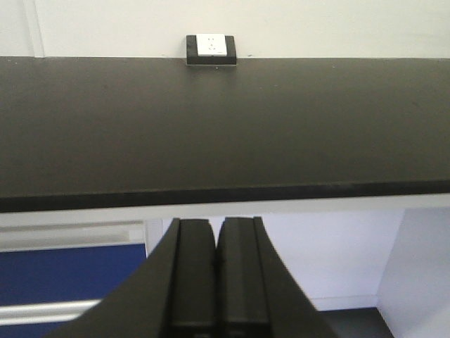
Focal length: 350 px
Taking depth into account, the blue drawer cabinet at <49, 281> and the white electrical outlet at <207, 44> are 74.1 centimetres apart.
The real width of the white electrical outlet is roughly 8.4 centimetres.
